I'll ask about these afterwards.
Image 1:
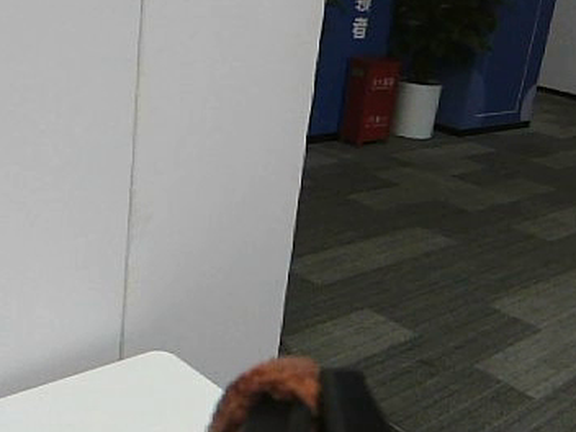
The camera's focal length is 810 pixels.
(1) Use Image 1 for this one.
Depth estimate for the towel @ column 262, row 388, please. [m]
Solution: 0.11 m or so.
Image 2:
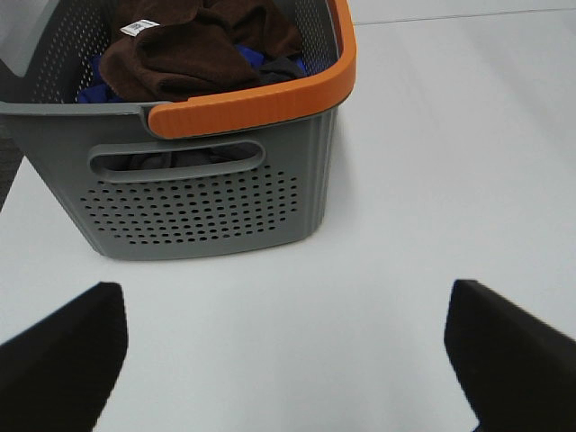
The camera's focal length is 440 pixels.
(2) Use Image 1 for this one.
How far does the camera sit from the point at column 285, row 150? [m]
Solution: The depth is 1.40 m.
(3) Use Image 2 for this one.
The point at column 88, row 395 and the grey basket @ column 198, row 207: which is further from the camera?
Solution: That's the grey basket @ column 198, row 207.
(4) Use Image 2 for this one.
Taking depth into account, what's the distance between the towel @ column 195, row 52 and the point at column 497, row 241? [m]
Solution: 0.34 m
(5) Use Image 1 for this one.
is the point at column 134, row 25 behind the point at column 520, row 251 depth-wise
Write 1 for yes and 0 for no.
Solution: 0
